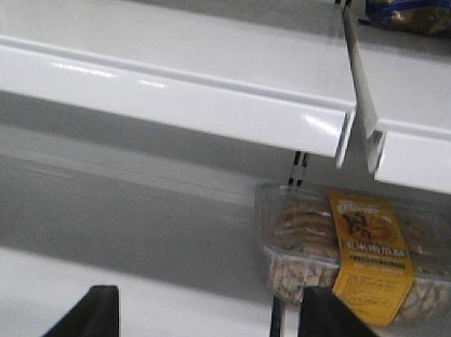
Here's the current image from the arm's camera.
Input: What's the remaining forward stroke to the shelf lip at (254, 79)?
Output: The shelf lip at (254, 79): 0.238 m.
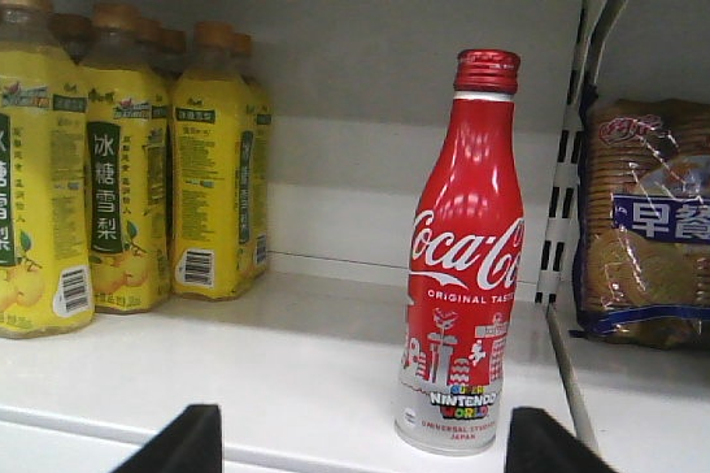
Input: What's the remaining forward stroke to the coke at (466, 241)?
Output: The coke at (466, 241): 0.166 m.
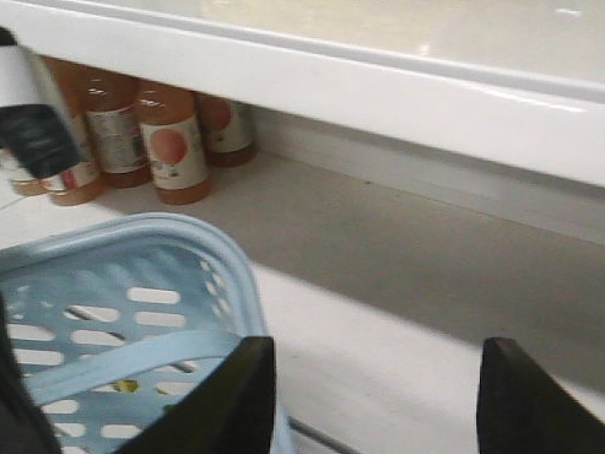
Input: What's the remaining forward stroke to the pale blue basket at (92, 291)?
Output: The pale blue basket at (92, 291): 0.182 m.
